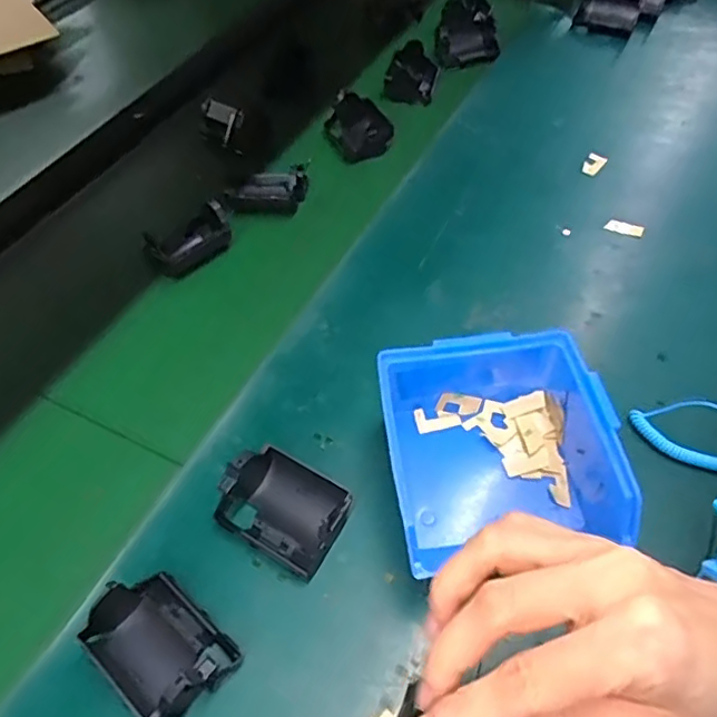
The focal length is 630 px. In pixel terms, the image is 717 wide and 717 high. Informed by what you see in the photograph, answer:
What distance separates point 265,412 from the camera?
0.437 metres

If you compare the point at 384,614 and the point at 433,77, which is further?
the point at 433,77

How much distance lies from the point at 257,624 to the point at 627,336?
330 mm

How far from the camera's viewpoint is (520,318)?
49.0 centimetres

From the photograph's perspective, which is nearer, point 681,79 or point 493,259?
point 493,259

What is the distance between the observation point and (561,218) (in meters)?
0.556

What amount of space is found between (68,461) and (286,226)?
0.902 feet

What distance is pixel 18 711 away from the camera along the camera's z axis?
0.337m

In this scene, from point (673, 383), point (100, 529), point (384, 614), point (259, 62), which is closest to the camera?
point (384, 614)

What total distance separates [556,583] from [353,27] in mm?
792

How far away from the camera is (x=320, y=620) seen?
1.168 feet

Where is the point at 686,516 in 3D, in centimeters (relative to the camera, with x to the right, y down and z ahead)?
(20.8, 10.0, 40.1)

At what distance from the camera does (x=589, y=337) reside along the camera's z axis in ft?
1.578

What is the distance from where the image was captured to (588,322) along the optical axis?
1.603 ft

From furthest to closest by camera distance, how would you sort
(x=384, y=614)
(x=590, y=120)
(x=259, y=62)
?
1. (x=259, y=62)
2. (x=590, y=120)
3. (x=384, y=614)

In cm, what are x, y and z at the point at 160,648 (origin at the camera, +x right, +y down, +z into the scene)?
(-10.5, 15.4, 33.7)

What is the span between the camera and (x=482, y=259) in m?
0.526

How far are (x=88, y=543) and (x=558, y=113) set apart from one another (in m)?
0.578

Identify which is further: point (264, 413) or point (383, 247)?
point (383, 247)

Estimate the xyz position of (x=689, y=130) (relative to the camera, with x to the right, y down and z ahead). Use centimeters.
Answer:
(33.3, -22.9, 63.5)

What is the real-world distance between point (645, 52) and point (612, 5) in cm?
7.4

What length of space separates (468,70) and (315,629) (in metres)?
0.640

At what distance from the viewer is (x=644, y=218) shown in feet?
1.822
